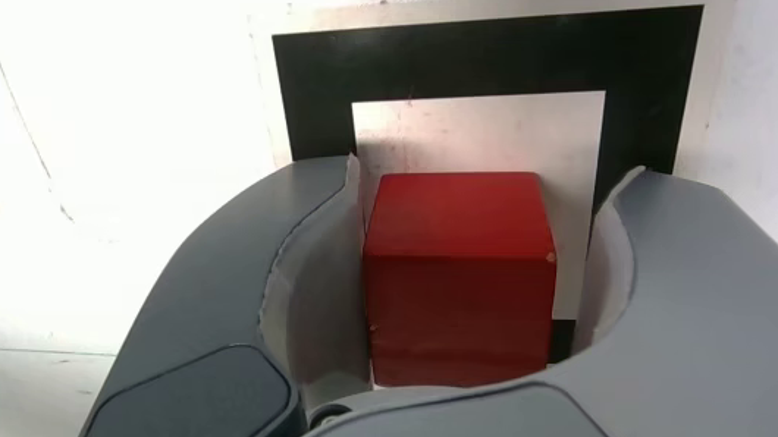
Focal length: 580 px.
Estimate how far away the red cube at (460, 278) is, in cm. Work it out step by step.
Actual span ~ 3.9 cm
Edges: (363, 280), (555, 278)
Span in the image = sqrt((555 - 363)**2 + (280 - 278)**2) = 192 px
Distance = focal length * actual span / span in the image = 580 * 3.9 / 192 = 11.8 cm
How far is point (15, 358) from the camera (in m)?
0.220
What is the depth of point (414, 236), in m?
0.124
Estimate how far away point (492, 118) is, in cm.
14.3
